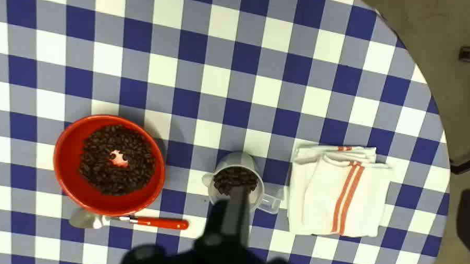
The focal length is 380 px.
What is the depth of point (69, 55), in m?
0.563
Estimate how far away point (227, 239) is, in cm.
11.7
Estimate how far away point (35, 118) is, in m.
0.592
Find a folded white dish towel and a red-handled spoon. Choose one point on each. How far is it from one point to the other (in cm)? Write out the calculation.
Folded white dish towel: pixel (340, 195), depth ≈ 65.3 cm
Red-handled spoon: pixel (154, 222), depth ≈ 65.9 cm
Gap across the image ≈ 32.3 cm
Depth gap = 65.9 - 65.3 = 0.6 cm
Straight-line distance = √(gap across the image² + depth gap²) = √(32.3² + 0.6²) = 32.3 cm
